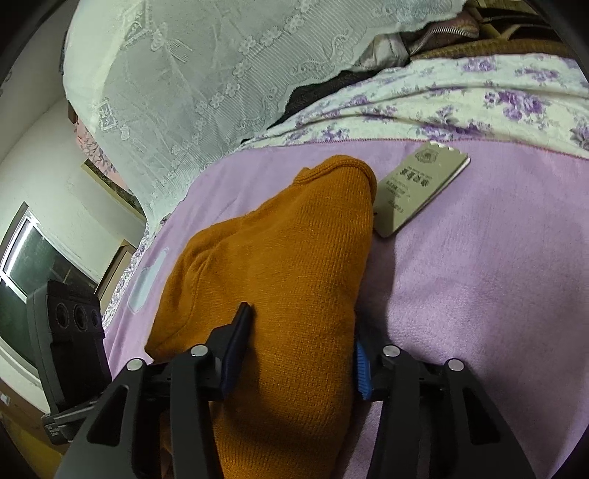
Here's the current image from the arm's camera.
<question>How far does the purple sheet located at x=479, y=265 lie from the point of view of this shot?</question>
<answer>roughly 8.2 cm</answer>
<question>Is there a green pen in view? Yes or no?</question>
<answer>no</answer>
<question>Give a pixel on a tag, and its distance along the optical axis in centimeters.</question>
<answer>x=416, y=192, 12.8 cm</answer>
<question>what is distance of the spot at pixel x=462, y=336 to the camera</question>
<answer>roughly 7.2 cm</answer>
<question>quick check: the spot at pixel x=221, y=273 or the spot at pixel x=465, y=232 closer to cam?</question>
<answer>the spot at pixel x=465, y=232</answer>
